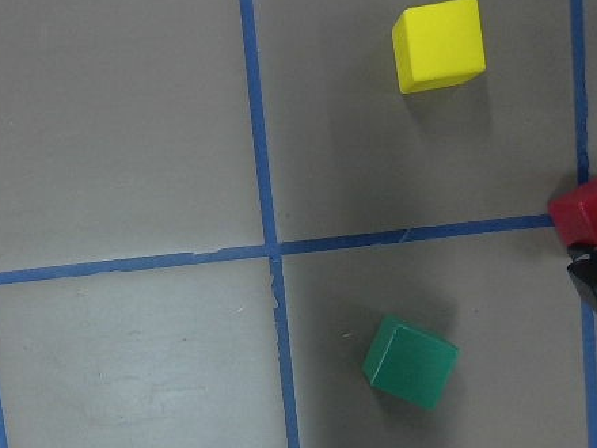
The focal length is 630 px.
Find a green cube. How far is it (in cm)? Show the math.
Pixel: (410, 363)
Endpoints: (372, 346), (446, 379)
Size in the image = √((446 - 372)² + (379 - 346)²) = 81 px
Physical size ≈ 5.7 cm
Depth = focal length · physical size / size in the image = 630 · 5.7 / 81 = 44.3 cm
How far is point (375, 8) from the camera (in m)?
0.473
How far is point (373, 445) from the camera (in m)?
0.512
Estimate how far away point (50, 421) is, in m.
0.519
